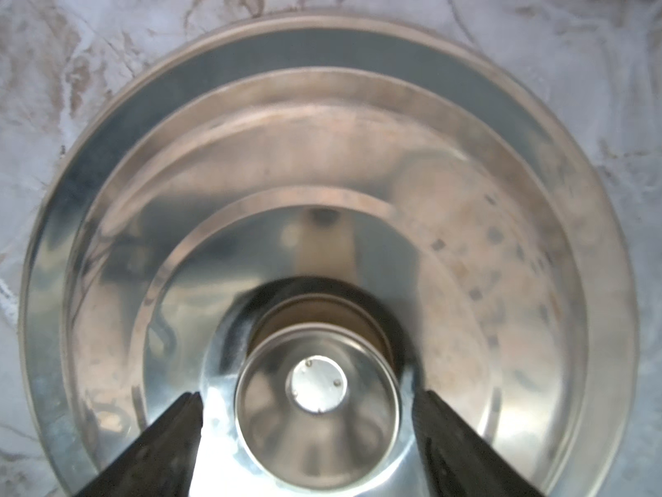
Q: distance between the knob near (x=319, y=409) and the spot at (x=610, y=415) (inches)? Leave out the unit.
4.6
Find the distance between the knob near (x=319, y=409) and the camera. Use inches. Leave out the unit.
4.2
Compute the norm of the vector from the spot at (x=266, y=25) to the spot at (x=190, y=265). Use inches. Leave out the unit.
3.7
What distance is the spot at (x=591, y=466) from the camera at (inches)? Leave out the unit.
4.9
